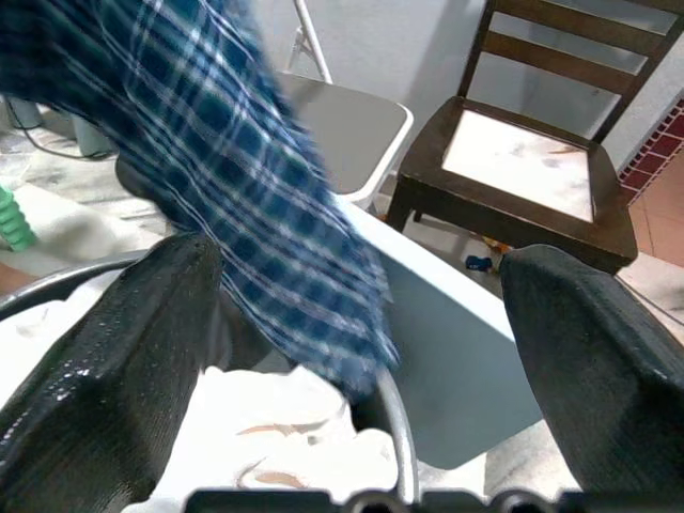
So how far away from us is the spot at column 492, row 145 in this picture? Measure in inches. Format: JSON
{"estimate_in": 34.8}
Work out how far the spot at column 497, row 217 is from the camera's viewpoint. Measure in inches. Format: JSON
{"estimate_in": 29.3}
Is the spot at column 437, row 348 more than 8 inches from where the picture was taken? Format: JSON
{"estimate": true}
